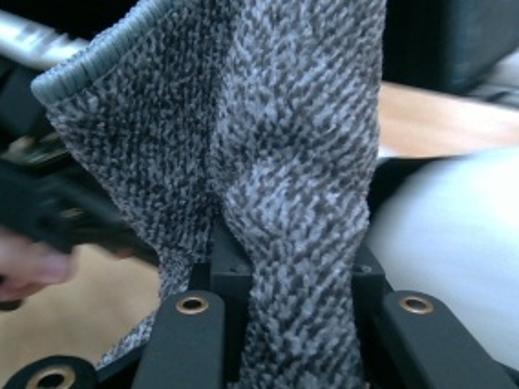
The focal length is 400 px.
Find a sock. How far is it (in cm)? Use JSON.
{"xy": [295, 139], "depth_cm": 7.3}
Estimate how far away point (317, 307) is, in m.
0.070
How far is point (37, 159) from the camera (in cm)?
19.9
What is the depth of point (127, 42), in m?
0.078
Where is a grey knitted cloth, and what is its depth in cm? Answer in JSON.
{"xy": [258, 59], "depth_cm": 7.3}
